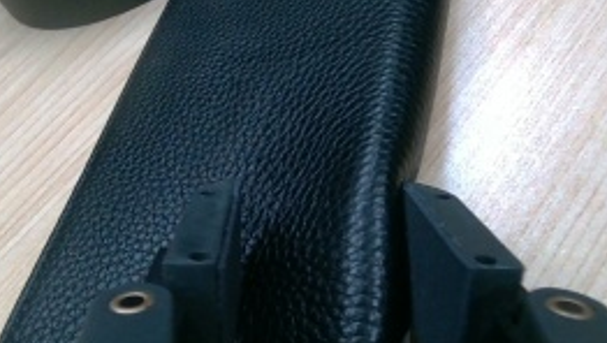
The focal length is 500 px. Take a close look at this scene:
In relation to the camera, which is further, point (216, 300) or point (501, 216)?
point (501, 216)

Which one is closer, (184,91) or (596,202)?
(596,202)

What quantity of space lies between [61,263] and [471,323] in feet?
0.292

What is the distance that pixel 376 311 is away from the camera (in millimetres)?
85

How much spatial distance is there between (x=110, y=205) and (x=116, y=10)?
0.420 feet

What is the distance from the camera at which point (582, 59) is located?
0.137m

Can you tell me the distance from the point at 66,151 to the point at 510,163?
0.143 metres

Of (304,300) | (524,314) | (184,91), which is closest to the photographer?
(524,314)

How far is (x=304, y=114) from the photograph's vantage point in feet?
0.386

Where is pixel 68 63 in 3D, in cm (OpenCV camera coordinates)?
(-9.9, -4.5, 20.7)

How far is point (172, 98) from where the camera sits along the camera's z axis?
0.143 metres

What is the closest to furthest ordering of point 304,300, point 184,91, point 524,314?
point 524,314
point 304,300
point 184,91

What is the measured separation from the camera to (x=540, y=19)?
149 millimetres

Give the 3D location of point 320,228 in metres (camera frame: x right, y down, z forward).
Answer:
(0.003, 0.011, 0.096)

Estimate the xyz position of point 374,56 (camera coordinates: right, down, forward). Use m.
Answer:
(0.017, -0.027, 0.123)

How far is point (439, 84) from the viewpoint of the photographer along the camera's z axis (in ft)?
0.478

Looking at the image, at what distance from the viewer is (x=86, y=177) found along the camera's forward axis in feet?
0.434

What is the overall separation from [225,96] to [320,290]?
0.066m

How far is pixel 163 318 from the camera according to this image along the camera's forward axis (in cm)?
6.3

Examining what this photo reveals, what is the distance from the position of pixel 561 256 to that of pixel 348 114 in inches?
2.14

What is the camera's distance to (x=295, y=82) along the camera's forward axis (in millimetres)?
128

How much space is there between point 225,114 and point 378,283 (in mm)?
63

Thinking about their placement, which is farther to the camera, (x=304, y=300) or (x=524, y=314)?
(x=304, y=300)
